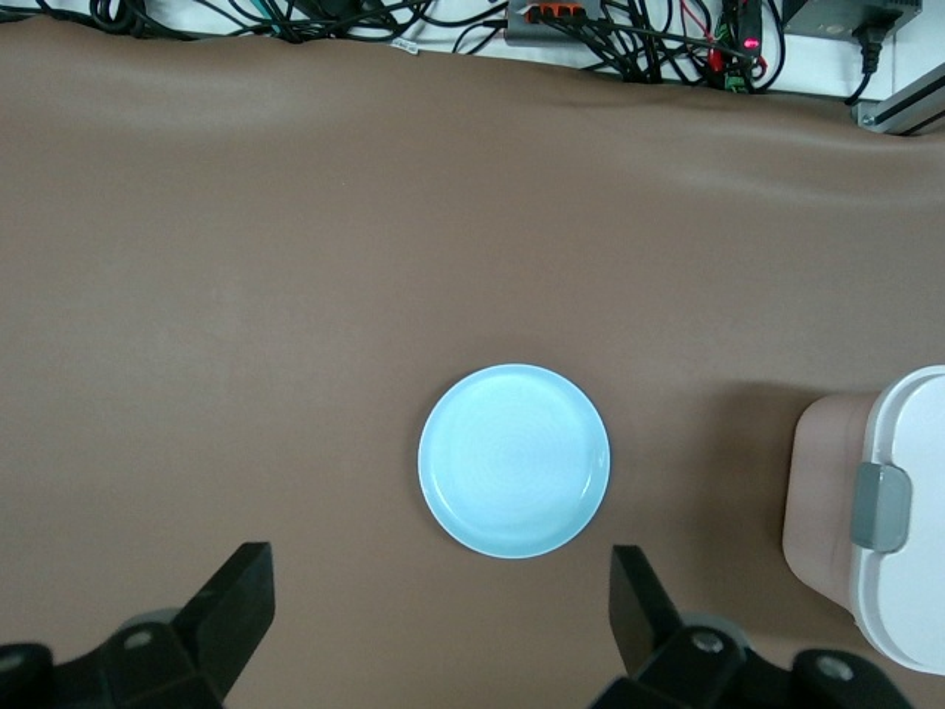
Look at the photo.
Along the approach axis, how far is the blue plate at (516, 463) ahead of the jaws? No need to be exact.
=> Roughly 39 centimeters.
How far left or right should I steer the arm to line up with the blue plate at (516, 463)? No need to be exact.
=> 5 centimeters right or so.
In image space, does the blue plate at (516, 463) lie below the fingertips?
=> No.
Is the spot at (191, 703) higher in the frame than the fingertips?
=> No.
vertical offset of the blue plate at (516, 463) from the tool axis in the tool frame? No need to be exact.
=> Move 7 centimeters down.
